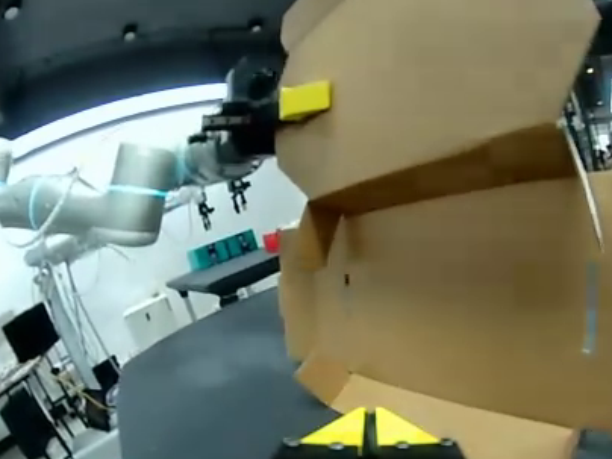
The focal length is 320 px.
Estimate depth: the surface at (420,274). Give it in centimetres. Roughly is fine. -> Roughly 21 cm from the viewpoint.
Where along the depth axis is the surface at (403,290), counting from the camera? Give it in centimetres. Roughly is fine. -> Maybe 22 cm.
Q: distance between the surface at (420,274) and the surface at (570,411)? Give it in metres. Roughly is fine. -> The distance is about 0.14 m.
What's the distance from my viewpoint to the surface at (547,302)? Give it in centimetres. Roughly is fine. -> 13 cm or so.
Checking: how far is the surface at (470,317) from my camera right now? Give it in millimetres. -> Close to 173 mm.
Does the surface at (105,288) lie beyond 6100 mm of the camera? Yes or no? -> No.
